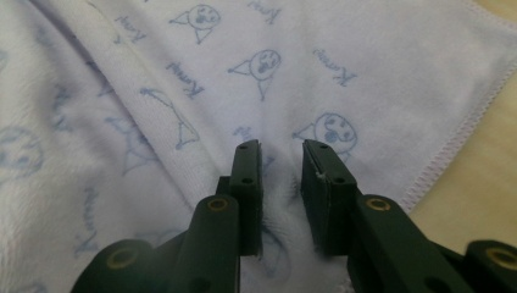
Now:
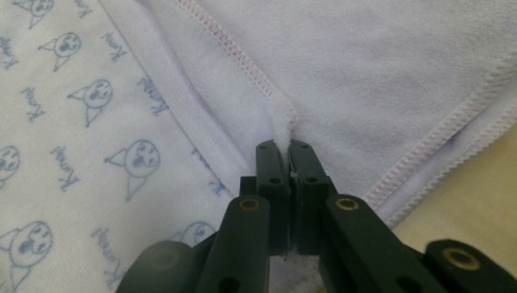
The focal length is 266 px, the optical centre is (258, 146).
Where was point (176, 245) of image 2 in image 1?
on the gripper
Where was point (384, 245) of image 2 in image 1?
on the gripper
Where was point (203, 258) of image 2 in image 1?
on the gripper
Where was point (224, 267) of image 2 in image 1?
on the gripper
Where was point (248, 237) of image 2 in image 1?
on the gripper
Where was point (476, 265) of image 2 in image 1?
on the gripper
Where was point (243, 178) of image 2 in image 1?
on the gripper
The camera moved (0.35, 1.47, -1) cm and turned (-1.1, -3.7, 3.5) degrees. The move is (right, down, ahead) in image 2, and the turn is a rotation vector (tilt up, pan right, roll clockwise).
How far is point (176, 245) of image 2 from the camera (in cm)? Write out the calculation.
Same point in image 1: it moves with the camera, so can't triangulate
Estimated depth ≈ 5.8 cm
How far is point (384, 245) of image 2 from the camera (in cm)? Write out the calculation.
Same point in image 1: it moves with the camera, so can't triangulate
Estimated depth ≈ 5.4 cm
